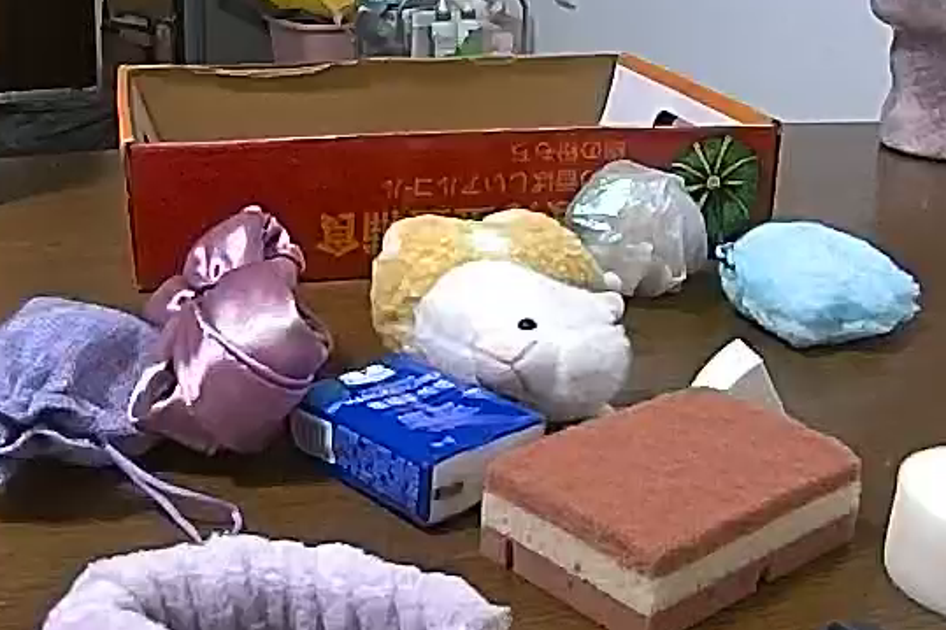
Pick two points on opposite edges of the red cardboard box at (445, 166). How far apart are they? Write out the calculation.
Actual size: about 32.0 cm
Opposite edges: (125, 176), (776, 157)
Size in pixels = sqrt((776 - 125)^2 + (176 - 157)^2) = 651 px
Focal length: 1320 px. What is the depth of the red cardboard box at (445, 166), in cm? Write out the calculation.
Depth = focal length * actual size / size in pixels = 1320 * 32.0 / 651 = 64.9 cm
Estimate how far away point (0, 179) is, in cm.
79.6
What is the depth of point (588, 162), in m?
0.623
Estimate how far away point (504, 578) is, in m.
0.374
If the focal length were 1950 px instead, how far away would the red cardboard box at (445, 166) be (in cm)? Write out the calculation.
Depth = focal length * actual size / size in pixels = 1950 * 32.0 / 651 = 95.9 cm
